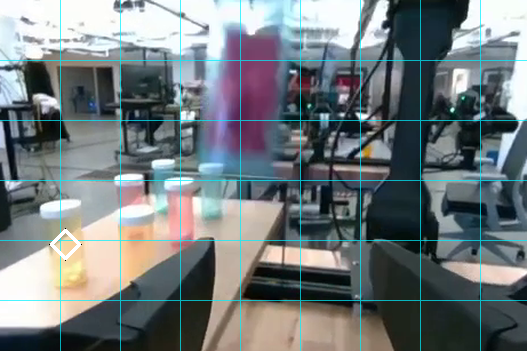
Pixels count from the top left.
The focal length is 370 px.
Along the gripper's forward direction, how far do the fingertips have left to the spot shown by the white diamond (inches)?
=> 5.6 inches.
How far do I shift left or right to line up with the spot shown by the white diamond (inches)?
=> Left 6.1 inches.
